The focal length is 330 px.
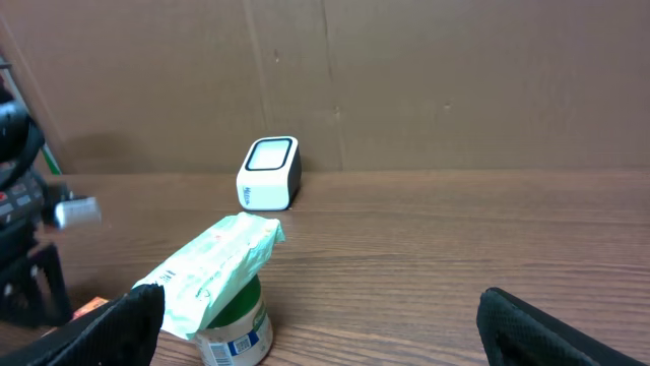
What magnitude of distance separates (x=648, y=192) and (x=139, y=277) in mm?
691

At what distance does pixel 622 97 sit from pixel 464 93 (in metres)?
0.215

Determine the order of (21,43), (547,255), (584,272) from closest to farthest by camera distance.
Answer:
(584,272) → (547,255) → (21,43)

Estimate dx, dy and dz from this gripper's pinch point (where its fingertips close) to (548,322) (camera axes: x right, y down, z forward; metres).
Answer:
(0.049, -0.005, -0.025)

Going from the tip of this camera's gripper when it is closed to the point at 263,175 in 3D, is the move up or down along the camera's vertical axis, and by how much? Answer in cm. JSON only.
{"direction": "up", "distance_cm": 4.5}

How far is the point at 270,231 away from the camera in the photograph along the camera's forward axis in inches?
11.09

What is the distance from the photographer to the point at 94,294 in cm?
40.7

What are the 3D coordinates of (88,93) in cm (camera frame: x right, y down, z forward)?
(-54.3, -20.7, 76.0)

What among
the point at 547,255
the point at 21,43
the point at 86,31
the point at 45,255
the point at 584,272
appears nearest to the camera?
the point at 45,255

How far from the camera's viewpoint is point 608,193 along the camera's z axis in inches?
17.90

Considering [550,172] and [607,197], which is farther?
[550,172]

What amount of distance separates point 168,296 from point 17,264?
0.160 metres

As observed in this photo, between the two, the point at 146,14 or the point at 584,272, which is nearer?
the point at 584,272

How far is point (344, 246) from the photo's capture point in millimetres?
429

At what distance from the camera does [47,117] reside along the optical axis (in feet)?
2.726

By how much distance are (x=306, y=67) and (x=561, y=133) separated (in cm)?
43.4

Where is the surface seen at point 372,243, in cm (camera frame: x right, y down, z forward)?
(6.5, 8.0, 42.6)

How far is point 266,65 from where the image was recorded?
0.609 meters

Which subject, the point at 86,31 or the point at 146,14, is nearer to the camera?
the point at 146,14

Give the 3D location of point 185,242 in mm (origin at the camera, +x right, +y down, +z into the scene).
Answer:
(-204, 91, 490)

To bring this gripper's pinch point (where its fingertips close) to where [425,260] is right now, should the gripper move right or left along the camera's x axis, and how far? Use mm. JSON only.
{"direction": "right", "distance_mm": 120}

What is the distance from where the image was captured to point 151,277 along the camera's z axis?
24.6 centimetres

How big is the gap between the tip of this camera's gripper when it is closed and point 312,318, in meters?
0.254

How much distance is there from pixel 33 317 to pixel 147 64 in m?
0.543

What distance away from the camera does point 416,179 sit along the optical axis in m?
0.573

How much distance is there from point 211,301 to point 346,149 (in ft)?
1.484

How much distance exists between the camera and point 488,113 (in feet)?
1.760
